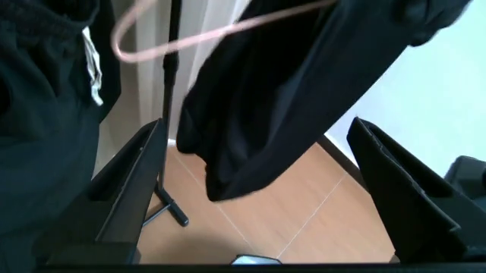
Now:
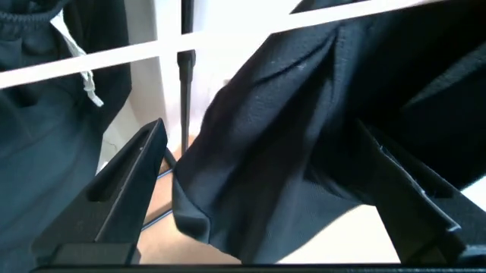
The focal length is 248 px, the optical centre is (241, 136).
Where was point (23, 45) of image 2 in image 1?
[58, 45]
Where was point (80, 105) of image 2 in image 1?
[83, 102]
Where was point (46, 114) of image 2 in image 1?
[63, 107]
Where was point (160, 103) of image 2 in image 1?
[132, 112]
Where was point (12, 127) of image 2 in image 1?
[47, 112]
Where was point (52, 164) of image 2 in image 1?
[65, 152]
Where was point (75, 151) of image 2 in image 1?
[79, 144]
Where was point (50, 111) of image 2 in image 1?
[65, 104]
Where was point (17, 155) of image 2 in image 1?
[47, 138]
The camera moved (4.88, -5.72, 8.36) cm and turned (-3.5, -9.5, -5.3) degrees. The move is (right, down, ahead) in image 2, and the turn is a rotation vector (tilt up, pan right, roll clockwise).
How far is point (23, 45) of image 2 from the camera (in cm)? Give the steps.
In image 1: (58, 45)
Lens distortion: small
Without the rotation = (58, 45) rotated by (3.5, 9.5, 5.3) degrees = (120, 24)
Disparity in x = 120 - 23 = 97 px
Pixels from centre = 120 - 241 = -121 px
Depth = (focal length · move right - pixels from centre · move ahead) / disparity = (248 · 4.88 - (-121) · 8.36) / 97 = (1210.24 - (-1011.56)) / 97 = 2221.8 / 97 = 22.9 cm
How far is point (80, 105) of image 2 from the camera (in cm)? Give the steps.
In image 1: (83, 102)
Lens distortion: small
Without the rotation = (83, 102) rotated by (3.5, 9.5, 5.3) degrees = (138, 78)
Disparity in x = 138 - 80 = 58 px
Pixels from centre = 138 - 241 = -103 px
Depth = (focal length · move right - pixels from centre · move ahead) / disparity = (248 · 4.88 - (-103) · 8.36) / 58 = (1210.24 - (-861.08)) / 58 = 2071.32 / 58 = 35.7 cm
